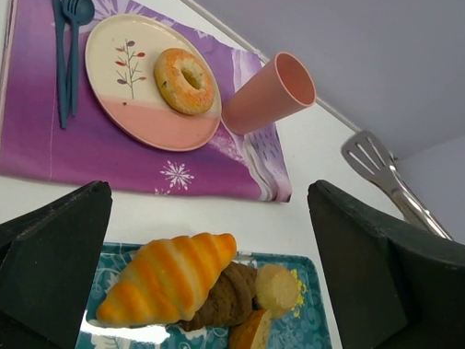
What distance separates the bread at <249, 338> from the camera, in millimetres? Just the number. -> 381
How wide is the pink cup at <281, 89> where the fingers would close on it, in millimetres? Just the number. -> 72
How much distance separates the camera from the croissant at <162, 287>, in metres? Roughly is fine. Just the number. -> 0.32
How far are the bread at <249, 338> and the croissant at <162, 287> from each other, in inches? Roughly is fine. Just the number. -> 5
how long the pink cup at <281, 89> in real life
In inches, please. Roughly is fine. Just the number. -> 6
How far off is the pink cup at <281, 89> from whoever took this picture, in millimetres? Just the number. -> 471
